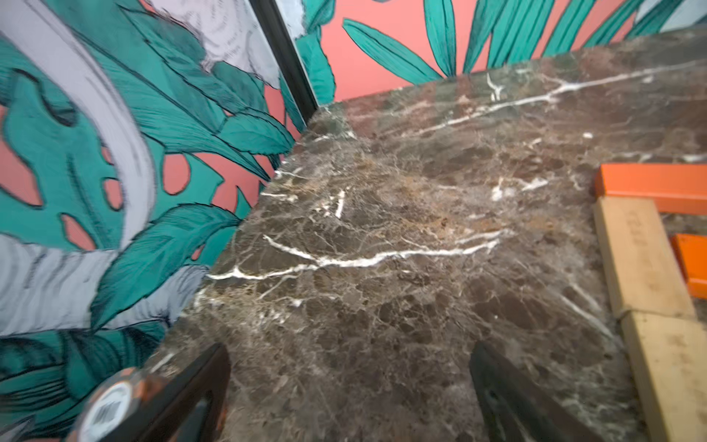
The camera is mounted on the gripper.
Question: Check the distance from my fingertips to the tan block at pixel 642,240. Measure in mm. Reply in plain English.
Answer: The tan block at pixel 642,240 lies roughly 176 mm from the fingertips.

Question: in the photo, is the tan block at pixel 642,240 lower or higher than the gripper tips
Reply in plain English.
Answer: In the photo, the tan block at pixel 642,240 appears higher than the gripper tips.

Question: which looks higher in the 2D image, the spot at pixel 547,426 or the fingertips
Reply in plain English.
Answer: In the 2D image, the fingertips appear higher than the spot at pixel 547,426.

